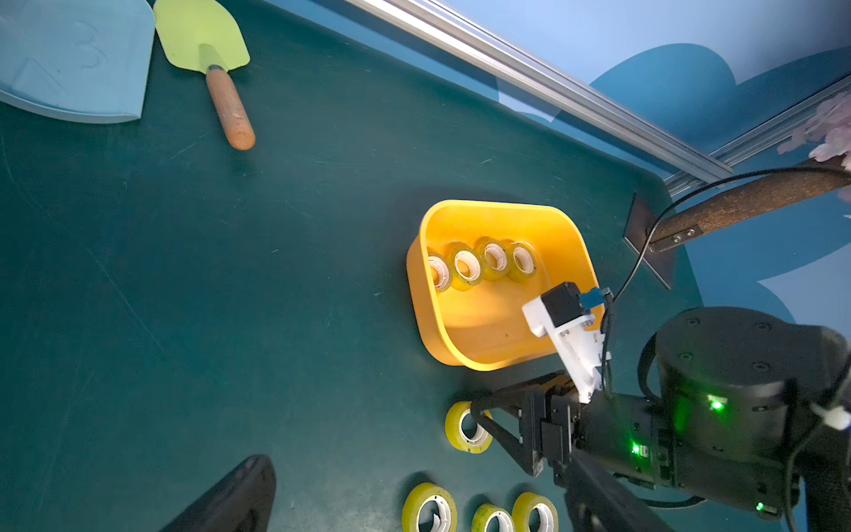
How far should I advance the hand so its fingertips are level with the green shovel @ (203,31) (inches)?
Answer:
11.9 inches.
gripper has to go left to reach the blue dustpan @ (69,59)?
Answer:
Yes.
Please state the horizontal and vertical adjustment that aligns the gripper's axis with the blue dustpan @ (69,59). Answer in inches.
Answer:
Left: 11.1 inches, up: 5.2 inches.
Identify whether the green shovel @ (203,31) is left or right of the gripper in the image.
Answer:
Left.
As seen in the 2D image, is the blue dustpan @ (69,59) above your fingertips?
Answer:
Yes.
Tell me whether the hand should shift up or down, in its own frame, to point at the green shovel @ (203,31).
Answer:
Up.
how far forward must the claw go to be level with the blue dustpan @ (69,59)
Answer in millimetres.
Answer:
229 millimetres.
